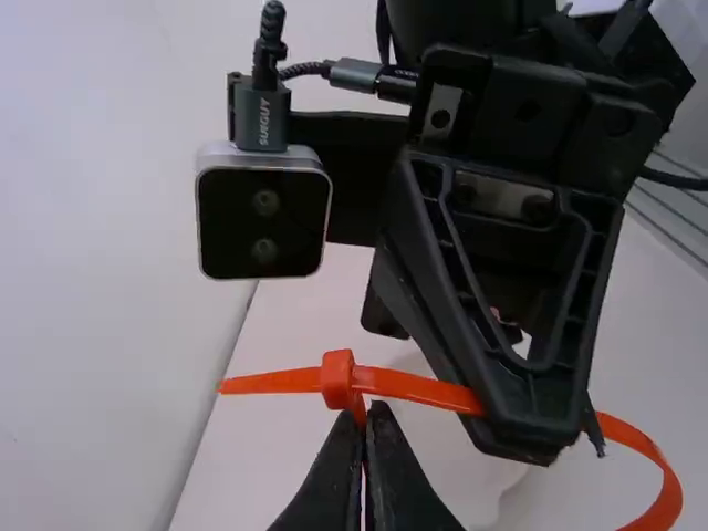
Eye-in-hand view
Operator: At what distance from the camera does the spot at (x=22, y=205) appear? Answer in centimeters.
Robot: 43.7 centimeters
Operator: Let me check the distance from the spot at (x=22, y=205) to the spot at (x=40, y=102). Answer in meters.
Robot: 0.143 meters
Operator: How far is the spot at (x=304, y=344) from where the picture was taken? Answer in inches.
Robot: 26.5 inches
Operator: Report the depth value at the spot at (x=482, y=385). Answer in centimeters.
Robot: 8.1 centimeters
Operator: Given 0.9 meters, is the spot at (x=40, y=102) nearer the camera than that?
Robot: yep
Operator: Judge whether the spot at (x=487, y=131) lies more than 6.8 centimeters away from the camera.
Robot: yep
